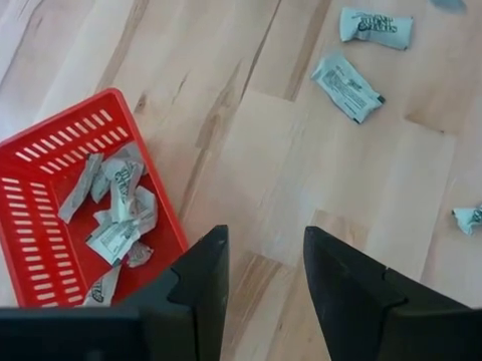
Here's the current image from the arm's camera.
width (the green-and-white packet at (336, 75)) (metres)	0.032
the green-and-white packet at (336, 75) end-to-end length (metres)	0.060
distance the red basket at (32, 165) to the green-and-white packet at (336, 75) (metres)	0.257
